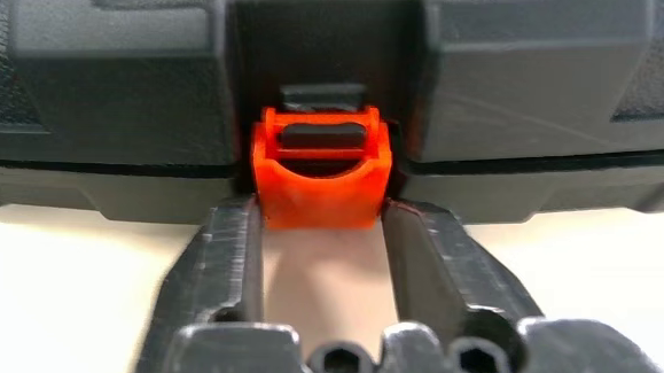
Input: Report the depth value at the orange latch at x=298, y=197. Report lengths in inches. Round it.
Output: 4
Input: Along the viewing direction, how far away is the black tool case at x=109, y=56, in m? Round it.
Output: 0.08
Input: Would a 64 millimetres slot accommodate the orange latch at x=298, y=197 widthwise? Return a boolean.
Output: true
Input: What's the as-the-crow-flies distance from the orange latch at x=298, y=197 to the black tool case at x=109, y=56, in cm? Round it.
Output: 4
